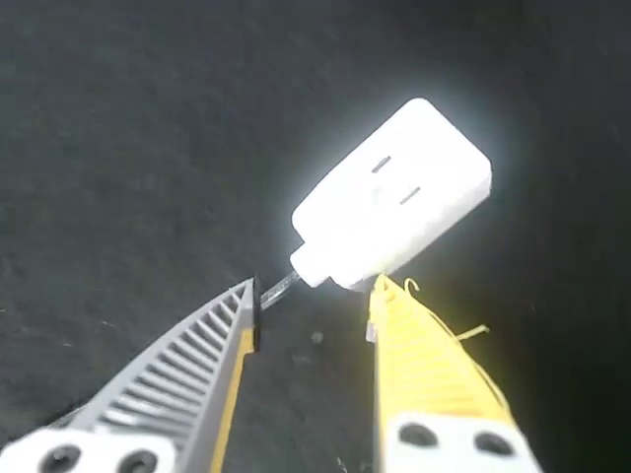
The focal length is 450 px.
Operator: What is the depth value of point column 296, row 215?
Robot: That's 132 mm.
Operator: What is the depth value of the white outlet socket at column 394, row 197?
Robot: That's 124 mm.
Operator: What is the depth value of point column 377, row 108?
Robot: That's 145 mm.
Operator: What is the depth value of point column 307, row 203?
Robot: That's 131 mm.
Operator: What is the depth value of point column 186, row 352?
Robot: That's 94 mm.
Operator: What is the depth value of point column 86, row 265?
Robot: That's 157 mm.
